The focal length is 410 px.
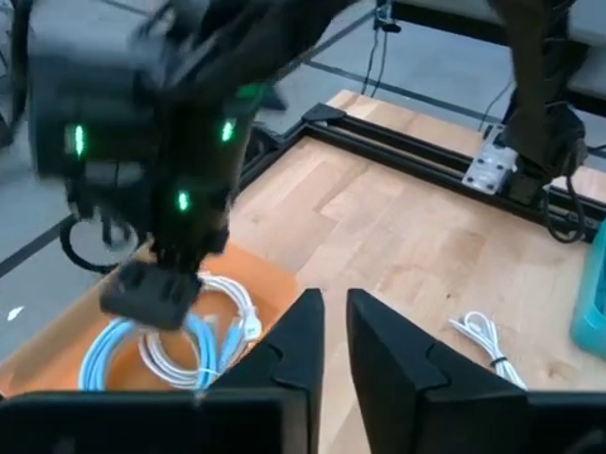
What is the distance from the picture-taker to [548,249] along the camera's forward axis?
56.4 cm

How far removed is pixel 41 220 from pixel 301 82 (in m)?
1.707

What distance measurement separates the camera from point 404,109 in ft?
2.638

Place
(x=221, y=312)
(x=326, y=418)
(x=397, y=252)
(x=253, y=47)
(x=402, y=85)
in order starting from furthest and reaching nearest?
(x=402, y=85)
(x=397, y=252)
(x=221, y=312)
(x=326, y=418)
(x=253, y=47)

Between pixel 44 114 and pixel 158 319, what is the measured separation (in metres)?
0.133

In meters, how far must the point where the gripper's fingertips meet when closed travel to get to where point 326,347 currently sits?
0.371

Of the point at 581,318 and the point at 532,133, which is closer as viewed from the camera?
the point at 581,318

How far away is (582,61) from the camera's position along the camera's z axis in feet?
2.558

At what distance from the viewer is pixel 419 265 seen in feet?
1.780

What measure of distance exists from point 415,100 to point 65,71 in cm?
254.7

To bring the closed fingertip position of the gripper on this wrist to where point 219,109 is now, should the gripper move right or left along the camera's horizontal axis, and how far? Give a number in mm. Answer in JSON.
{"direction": "left", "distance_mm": 56}

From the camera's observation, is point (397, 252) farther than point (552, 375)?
Yes

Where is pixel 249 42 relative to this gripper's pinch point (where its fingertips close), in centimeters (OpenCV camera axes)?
(-3.5, -11.5, 10.0)

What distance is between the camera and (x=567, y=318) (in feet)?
1.602

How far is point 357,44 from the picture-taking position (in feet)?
10.003

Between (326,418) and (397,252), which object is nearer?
(326,418)

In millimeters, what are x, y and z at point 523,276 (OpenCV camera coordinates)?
(284, 65, 531)

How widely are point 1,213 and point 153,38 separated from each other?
2126mm

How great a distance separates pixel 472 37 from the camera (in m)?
0.842

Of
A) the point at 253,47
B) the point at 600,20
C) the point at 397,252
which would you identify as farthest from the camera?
the point at 600,20

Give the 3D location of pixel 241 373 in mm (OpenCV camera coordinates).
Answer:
(-10, 23, 63)

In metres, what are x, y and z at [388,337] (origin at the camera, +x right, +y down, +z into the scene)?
(0.016, 0.021, 0.076)

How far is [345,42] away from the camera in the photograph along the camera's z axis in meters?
3.084

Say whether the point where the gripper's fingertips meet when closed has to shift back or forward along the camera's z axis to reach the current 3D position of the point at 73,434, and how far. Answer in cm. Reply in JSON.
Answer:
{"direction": "back", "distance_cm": 7.4}

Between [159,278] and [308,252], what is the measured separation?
1.004ft

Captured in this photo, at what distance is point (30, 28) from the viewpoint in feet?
0.646

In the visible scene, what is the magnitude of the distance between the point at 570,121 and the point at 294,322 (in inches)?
21.32
